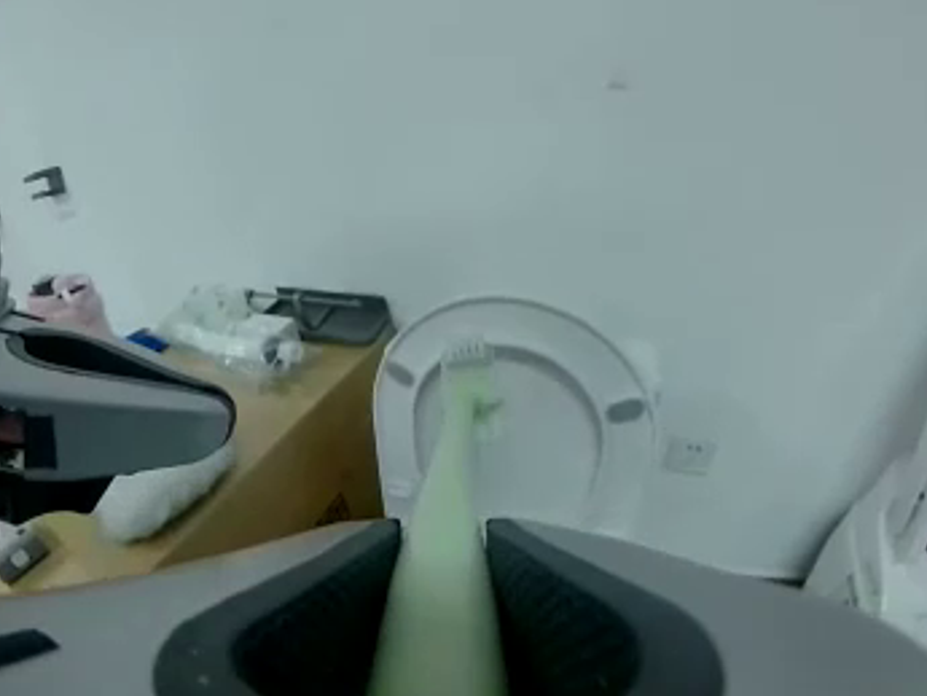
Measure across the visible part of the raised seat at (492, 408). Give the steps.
Physical span ≈ 35.4 cm
Edges: (374, 396), (657, 426)
Span in pixels = √((657 − 374)² + (426 − 396)²) = 285 px
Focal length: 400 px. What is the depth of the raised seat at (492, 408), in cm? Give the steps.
Depth = focal length × physical span ÷ span in pixels = 400 × 35.4 ÷ 285 = 49.7 cm
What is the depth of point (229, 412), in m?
0.15
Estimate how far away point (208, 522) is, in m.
0.41
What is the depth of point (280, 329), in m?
0.72
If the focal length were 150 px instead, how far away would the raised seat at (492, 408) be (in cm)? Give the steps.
Depth = focal length × physical span ÷ span in pixels = 150 × 35.4 ÷ 285 = 18.6 cm
